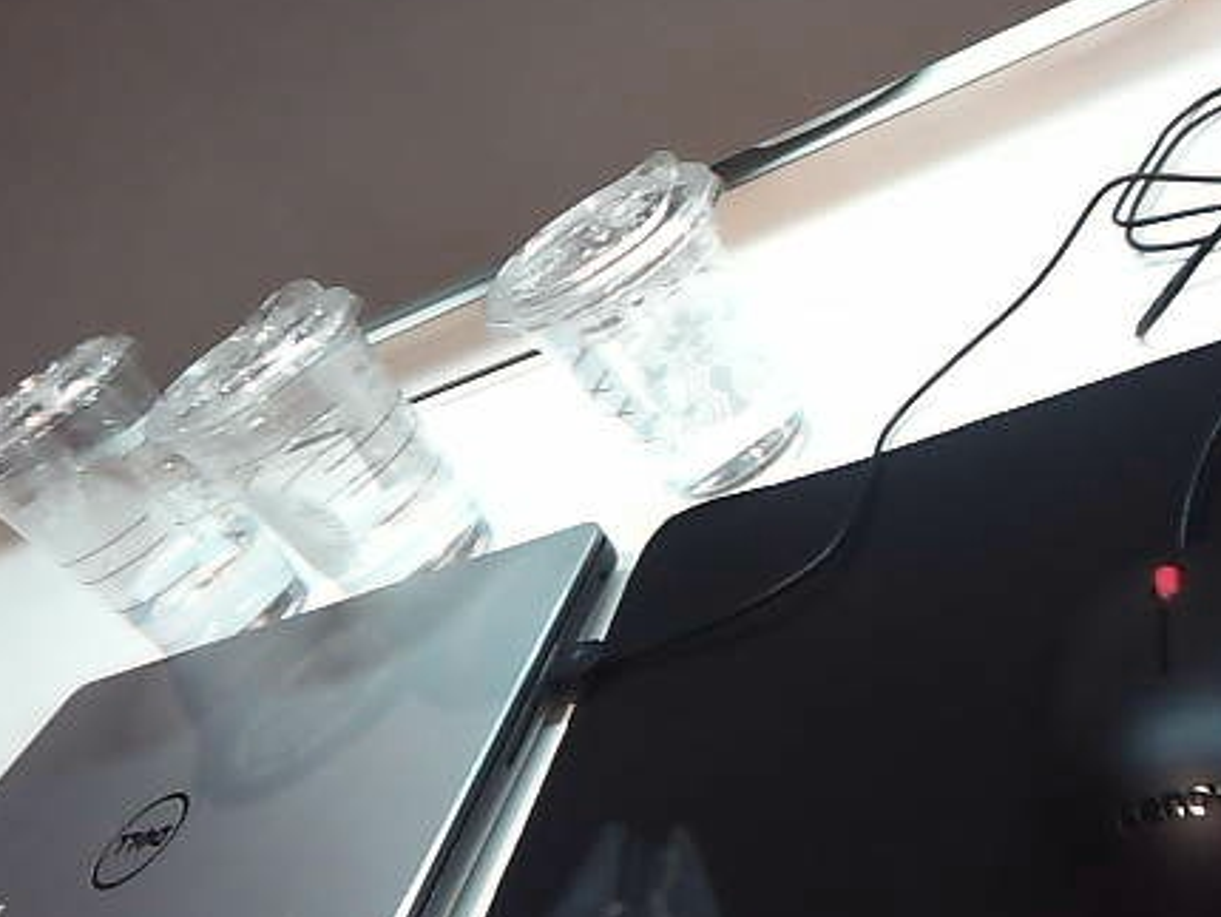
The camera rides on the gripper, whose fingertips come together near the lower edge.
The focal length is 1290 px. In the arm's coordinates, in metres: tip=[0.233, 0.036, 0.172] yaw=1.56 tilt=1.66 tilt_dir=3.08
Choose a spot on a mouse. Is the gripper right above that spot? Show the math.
Mouse: at (1213, 742)
Going straight down, the gripper lands: below the image
Offset right in the image ~ 0.036 m
Offset up in the image ~ 0.121 m
Image right, in the arm's axes = (cos(yaw), sin(yaw)) = (cos(1.56), sin(1.56)) = (0.011, 1.000)
Image up, in the arm's axes = (-sin(yaw), cos(yaw)) = (-1.000, 0.011)
Move = offset right * image right + offset up * image up = 0.036 * (0.011, 1.000) + 0.121 * (-1.000, 0.011) = (-0.121, 0.037) m
New position = tip + move = (0.233, 0.036) + (-0.121, 0.037) = (0.112, 0.073) m
Length of the move = sqrt((-0.121)**2 + 0.037**2) = 0.127 m
Lined up (within 0.02 m)? 0.127 >= 0.02, so no
